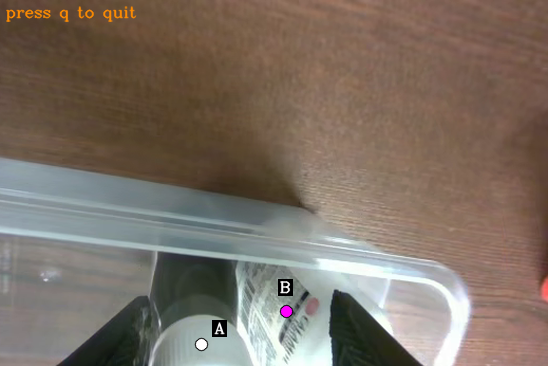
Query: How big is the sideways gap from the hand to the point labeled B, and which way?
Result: Right by 2.3 cm
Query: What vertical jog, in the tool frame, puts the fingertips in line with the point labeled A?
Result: Down by 0.3 cm
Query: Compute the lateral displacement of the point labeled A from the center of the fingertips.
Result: Left by 0.7 cm
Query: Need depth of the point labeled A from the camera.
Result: 8.9 cm
